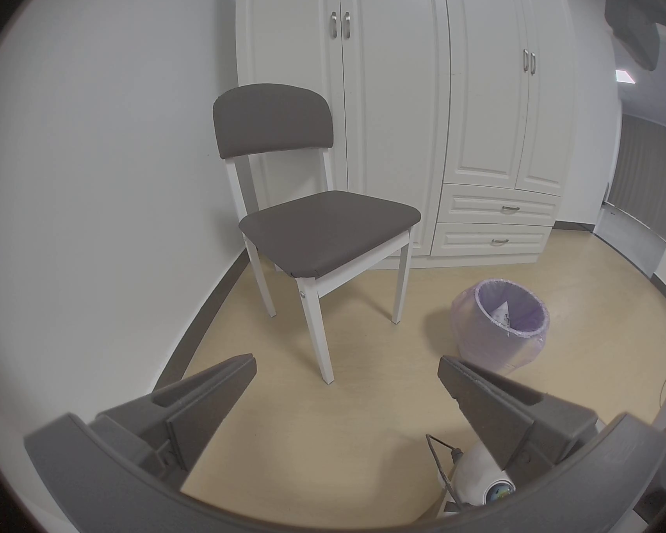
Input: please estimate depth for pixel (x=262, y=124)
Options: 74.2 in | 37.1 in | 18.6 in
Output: 18.6 in
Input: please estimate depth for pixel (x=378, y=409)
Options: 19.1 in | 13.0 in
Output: 19.1 in
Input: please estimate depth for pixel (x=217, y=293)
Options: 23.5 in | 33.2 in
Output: 33.2 in
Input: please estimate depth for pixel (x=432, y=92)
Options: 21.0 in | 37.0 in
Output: 21.0 in
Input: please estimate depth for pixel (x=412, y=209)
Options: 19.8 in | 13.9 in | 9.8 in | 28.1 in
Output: 19.8 in
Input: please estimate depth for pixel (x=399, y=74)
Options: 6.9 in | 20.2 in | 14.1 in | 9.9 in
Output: 20.2 in
